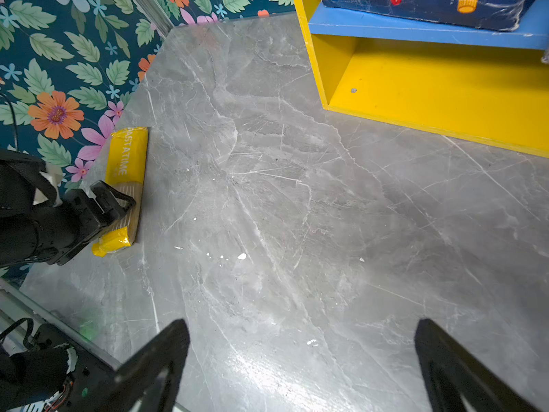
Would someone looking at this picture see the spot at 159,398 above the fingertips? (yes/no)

No.

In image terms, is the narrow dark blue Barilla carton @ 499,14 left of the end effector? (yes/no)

No

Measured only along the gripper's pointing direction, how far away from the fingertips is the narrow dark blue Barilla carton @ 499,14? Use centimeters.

15.8 cm ahead.

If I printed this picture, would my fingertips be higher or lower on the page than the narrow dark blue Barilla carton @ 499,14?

The fingertips are lower in the picture.

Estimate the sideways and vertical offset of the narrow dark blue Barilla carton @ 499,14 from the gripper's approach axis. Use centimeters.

It's 15.8 cm right and 12.7 cm up.

